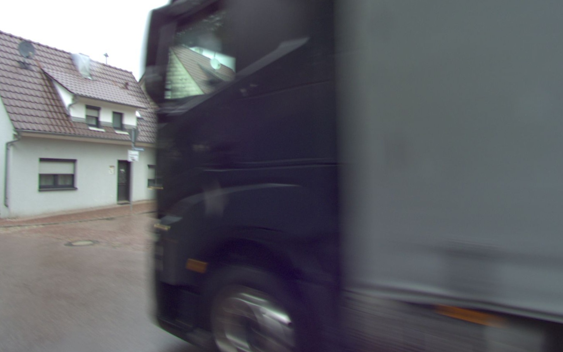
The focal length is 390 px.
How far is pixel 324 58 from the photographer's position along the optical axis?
222 centimetres

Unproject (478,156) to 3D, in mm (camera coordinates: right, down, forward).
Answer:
(834, -82, 1732)

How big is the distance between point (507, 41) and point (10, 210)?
15523mm

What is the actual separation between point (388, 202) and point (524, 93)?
701 mm

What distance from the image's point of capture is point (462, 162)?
1926 mm

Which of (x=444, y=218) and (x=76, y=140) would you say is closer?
(x=444, y=218)

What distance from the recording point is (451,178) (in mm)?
1922

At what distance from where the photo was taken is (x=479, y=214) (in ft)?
5.61

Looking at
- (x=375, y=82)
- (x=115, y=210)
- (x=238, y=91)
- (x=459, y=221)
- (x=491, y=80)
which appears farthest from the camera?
(x=115, y=210)

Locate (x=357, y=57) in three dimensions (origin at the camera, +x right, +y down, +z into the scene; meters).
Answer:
(0.39, -0.61, 2.09)

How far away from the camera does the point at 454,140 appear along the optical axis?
1.89 metres

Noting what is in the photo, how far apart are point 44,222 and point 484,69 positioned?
1450 centimetres

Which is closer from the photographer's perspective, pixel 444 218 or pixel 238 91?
pixel 444 218

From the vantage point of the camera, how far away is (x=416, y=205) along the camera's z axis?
1.93 meters

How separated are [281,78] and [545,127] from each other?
137cm

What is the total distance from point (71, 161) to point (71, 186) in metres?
1.00

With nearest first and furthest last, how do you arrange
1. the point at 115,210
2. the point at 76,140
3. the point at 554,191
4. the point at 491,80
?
1. the point at 554,191
2. the point at 491,80
3. the point at 76,140
4. the point at 115,210

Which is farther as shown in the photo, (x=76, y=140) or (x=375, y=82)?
(x=76, y=140)

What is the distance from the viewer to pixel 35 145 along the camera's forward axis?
13627 mm

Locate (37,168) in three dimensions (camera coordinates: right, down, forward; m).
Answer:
(-9.13, -0.28, 13.78)

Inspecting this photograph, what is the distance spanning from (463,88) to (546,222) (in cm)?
64

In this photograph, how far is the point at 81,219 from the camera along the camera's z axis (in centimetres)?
1356

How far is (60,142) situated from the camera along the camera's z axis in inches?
574
